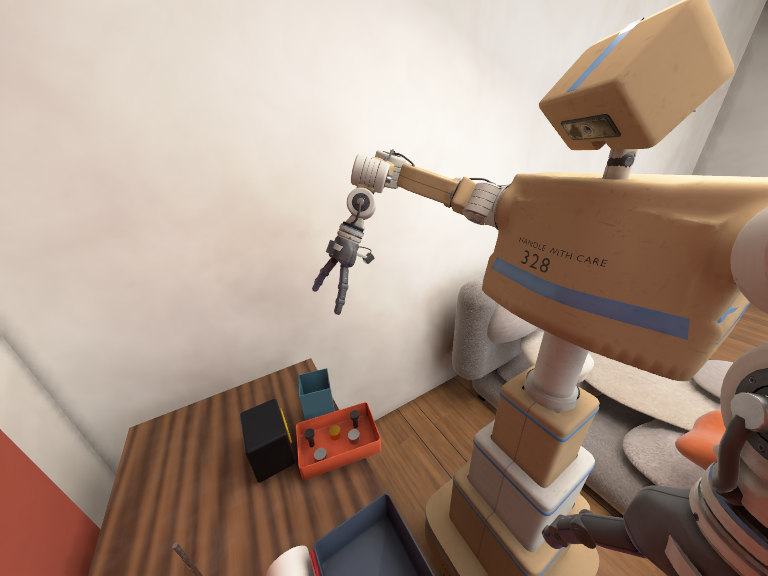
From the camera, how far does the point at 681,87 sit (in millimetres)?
360

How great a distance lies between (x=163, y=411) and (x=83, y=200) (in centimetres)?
78.6

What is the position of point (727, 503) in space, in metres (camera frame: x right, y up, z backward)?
(0.174, -0.109, -0.137)

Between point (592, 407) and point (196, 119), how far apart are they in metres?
1.363

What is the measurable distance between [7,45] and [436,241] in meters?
1.450

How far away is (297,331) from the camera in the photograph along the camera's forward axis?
1230 millimetres

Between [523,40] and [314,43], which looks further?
[523,40]

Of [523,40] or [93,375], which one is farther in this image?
[523,40]

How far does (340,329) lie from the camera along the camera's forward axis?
4.435 ft

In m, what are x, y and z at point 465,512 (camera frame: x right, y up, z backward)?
(0.298, -0.820, -0.985)

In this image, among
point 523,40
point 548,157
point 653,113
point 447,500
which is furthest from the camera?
point 548,157

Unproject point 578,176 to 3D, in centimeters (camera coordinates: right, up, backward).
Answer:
(40.0, 22.9, -55.5)

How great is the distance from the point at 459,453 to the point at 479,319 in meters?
0.803

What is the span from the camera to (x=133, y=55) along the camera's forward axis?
69.4 cm

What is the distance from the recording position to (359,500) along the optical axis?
660 millimetres

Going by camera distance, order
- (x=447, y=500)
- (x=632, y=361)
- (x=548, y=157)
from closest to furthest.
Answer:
1. (x=632, y=361)
2. (x=447, y=500)
3. (x=548, y=157)

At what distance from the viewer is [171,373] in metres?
1.016

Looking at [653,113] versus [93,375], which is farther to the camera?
[93,375]

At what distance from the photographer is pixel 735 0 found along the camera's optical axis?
7.354 ft

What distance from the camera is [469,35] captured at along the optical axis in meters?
1.146

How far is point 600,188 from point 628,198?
1.74 inches

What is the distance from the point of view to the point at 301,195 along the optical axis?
3.372ft

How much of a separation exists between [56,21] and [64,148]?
0.892 ft
